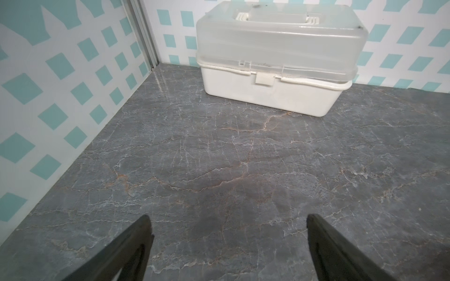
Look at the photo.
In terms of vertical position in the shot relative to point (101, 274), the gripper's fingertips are further up.
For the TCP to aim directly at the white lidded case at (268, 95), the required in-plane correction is 3 inches right and 1 inch up.
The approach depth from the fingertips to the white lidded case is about 9 inches.
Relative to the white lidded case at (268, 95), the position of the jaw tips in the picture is lower.
